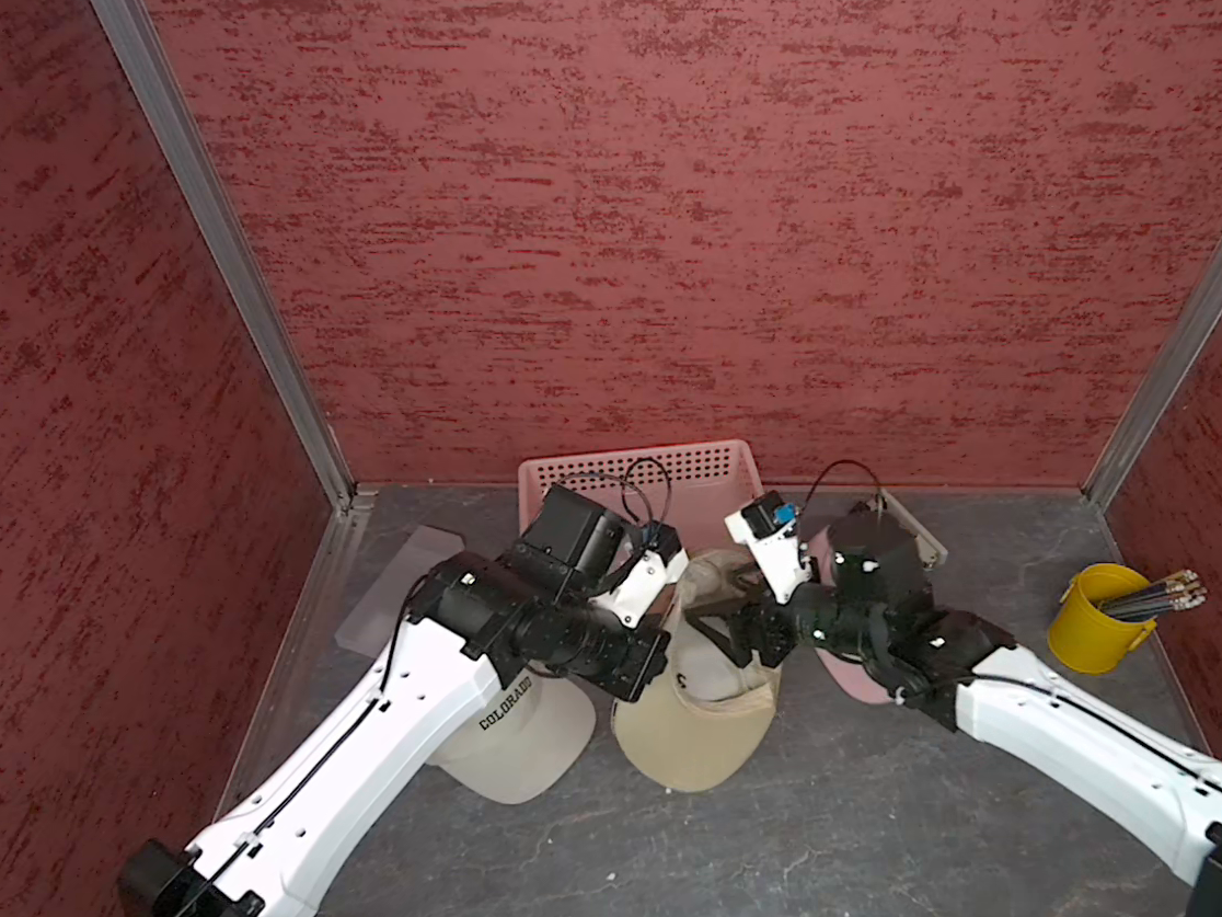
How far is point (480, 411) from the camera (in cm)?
116.1
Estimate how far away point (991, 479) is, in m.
1.269
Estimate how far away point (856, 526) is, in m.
0.637
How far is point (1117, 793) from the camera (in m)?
0.493
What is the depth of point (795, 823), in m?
0.904
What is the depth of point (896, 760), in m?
0.955
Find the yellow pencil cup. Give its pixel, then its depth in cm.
(1091, 639), 97.4 cm
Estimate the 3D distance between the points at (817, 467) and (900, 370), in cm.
20.6
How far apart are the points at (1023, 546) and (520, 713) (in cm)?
76.2
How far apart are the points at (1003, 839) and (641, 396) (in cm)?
73.5
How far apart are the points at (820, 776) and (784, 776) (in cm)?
4.3
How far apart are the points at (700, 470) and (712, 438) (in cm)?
5.7
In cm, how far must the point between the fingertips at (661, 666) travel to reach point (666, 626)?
4.2
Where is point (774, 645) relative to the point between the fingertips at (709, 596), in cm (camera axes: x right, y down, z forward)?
5.6, 4.0, -8.1
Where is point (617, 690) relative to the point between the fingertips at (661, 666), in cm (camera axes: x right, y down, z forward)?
-3.4, 0.6, -10.2
